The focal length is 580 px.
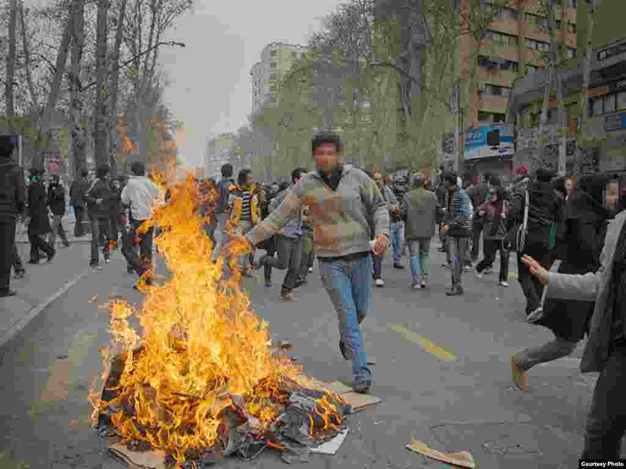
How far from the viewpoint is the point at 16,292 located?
8719 mm

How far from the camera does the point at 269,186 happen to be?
28.3 meters

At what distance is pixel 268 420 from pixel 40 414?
1839 mm

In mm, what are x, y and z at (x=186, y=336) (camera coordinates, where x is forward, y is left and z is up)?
(4277, 927, -747)

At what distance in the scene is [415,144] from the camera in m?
38.0

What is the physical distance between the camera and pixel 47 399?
467cm

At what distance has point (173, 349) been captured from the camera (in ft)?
13.5

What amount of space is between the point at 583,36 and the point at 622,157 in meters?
7.74

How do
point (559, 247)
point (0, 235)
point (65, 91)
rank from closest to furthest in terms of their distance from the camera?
1. point (559, 247)
2. point (0, 235)
3. point (65, 91)

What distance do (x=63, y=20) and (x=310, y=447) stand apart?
22.4m

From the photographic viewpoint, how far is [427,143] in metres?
37.9

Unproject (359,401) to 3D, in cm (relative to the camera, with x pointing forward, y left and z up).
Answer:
(444, -36, -127)

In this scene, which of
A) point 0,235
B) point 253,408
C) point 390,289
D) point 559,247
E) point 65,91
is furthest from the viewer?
point 65,91

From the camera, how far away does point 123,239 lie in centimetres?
1035

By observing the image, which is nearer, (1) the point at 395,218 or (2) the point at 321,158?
(2) the point at 321,158

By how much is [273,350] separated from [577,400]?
2.44 metres

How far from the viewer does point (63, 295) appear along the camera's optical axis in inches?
363

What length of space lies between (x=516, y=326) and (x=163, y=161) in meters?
59.8

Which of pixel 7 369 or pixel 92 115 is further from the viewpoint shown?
pixel 92 115

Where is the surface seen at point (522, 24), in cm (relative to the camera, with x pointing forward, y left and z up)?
(5738, -2068, 2074)

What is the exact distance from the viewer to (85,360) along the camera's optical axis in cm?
582

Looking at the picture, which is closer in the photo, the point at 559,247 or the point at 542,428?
the point at 542,428

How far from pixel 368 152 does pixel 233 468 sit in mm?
44621
